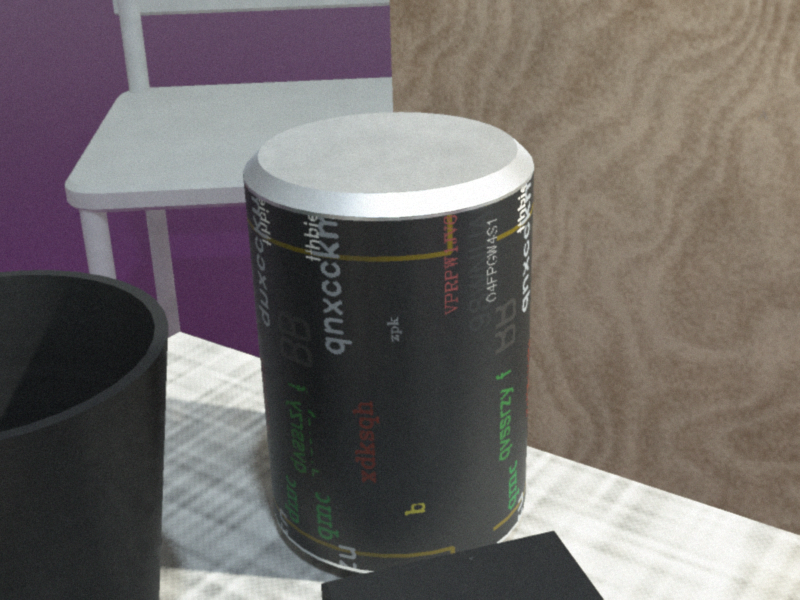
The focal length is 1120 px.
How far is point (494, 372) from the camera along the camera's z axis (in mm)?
282

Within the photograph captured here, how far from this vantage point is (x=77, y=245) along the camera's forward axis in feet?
7.408

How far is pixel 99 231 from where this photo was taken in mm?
1223

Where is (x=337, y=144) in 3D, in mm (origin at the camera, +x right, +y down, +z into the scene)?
(-16, -40, 289)

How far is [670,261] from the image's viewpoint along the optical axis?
1.616 feet

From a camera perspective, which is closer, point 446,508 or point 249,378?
point 446,508

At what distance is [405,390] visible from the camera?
0.272 meters

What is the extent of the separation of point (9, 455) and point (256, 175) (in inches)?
3.71

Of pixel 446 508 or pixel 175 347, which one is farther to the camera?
pixel 175 347

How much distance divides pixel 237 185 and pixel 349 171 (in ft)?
3.125

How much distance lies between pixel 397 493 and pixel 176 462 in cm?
9.9

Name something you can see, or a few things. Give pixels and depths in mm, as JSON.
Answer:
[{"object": "can", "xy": [393, 333], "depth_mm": 266}]

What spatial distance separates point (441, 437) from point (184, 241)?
6.681ft

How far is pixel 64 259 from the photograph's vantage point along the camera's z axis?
7.200 ft

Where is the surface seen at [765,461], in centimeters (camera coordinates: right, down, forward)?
(16.5, 7.3, 50.3)

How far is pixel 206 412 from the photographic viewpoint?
1.255 ft

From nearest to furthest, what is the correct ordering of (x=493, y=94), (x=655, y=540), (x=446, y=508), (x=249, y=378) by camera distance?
(x=446, y=508) → (x=655, y=540) → (x=249, y=378) → (x=493, y=94)

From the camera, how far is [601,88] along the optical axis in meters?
0.480
